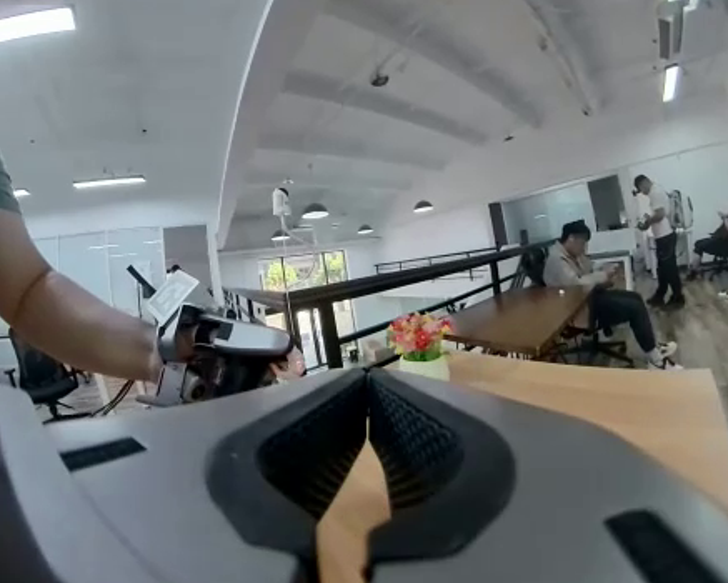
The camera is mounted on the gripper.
<question>Which has the lower depth value, the spot at pixel (392, 215) or the spot at pixel (350, 112)?</question>
<answer>spot at pixel (350, 112)</answer>
<question>i need the depth for the spot at pixel (558, 129)
In m, please. Just the number.</question>
<answer>3.93</answer>
<question>Please tell me the depth of the spot at pixel (224, 267) as seen from the camera. In m, please. Just the number.</question>
<answer>6.63</answer>
<question>Where along the depth axis is the spot at pixel (532, 67), counting from the camera (m)? Just the number.</question>
<answer>2.35</answer>
<question>The spot at pixel (327, 115) — depth (m)? Just the number.</question>
<answer>3.56</answer>
<question>Range to the spot at pixel (540, 337) (m)? Just the number.</question>
<answer>0.76</answer>
<question>Please compute the straight-line distance between the spot at pixel (558, 129) and the spot at pixel (350, 112). In m, please. Just the number.</question>
<answer>4.61</answer>
